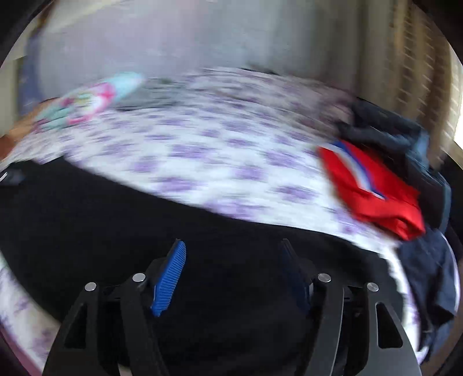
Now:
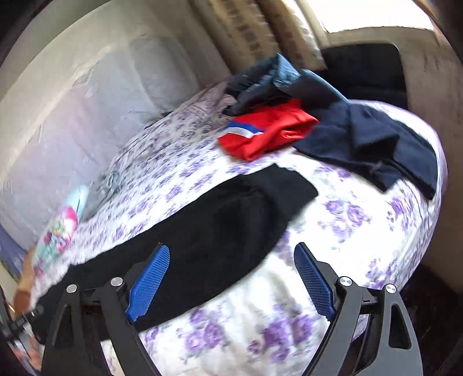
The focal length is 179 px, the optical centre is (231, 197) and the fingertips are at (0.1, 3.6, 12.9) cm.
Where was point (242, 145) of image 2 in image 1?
[354, 190]
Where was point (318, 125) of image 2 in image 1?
[422, 243]
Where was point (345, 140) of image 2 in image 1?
[429, 279]
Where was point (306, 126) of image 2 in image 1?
[414, 232]
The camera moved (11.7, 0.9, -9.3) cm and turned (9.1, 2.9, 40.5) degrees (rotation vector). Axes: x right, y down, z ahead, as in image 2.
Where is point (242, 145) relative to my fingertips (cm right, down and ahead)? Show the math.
Match in image 1: (354, 190)
Lens distortion: too large to triangulate
Estimated depth ~ 34.0 cm
Right of the camera ~ 2.0 cm
Down from the camera ~ -10.3 cm
Offset = (right, down, depth) - fingertips = (2.0, -10.3, 34.0) - (0.1, 3.6, 12.9) = (1.9, -13.9, 21.1) cm
If I closed now, would that point be between the fingertips? no
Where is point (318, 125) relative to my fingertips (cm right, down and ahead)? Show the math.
Match in image 1: (422, 243)
Lens distortion: too large to triangulate
Estimated depth ~ 25.1 cm
Right of the camera ~ 14.1 cm
Down from the camera ~ -11.7 cm
Offset = (right, down, depth) - fingertips = (14.1, -11.7, 25.1) - (0.1, 3.6, 12.9) = (14.0, -15.3, 12.2) cm
If I closed now, would that point be between the fingertips? no
